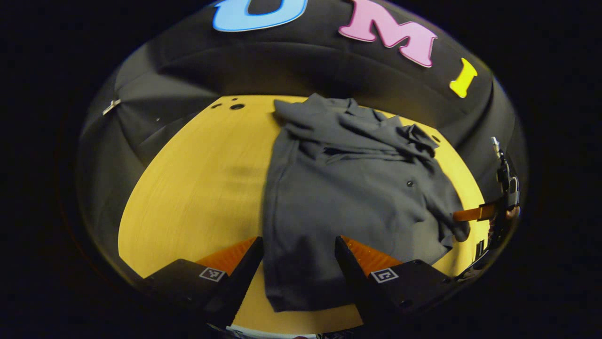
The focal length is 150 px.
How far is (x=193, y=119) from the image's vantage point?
0.387m

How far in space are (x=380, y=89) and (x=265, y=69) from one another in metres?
0.432

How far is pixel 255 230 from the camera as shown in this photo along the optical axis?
186 millimetres

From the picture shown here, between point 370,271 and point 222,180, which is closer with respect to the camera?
point 370,271

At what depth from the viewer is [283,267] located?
15.3 cm

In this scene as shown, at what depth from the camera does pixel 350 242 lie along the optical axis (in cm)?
12.4

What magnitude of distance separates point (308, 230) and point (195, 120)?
499mm

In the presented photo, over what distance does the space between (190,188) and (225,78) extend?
50.5cm

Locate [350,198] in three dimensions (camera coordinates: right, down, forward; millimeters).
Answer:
(81, 47, 235)

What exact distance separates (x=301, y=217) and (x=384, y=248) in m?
0.138

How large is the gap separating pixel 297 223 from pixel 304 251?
45 mm

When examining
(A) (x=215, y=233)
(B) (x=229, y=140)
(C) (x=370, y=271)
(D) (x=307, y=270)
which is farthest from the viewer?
(B) (x=229, y=140)

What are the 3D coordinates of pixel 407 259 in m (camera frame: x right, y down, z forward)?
(0.164, 0.151, 0.151)

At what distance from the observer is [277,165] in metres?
0.266

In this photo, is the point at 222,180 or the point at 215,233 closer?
the point at 215,233

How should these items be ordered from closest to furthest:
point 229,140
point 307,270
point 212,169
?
point 307,270
point 212,169
point 229,140

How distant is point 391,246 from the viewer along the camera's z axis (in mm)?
170

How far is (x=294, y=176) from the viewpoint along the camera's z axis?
255 mm

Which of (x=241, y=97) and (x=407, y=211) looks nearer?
(x=407, y=211)

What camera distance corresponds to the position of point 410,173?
0.266 meters

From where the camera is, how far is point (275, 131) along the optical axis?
0.347 metres

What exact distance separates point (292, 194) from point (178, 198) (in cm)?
20.9

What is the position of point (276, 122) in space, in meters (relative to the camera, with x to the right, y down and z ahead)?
(-0.067, -0.153, 0.379)
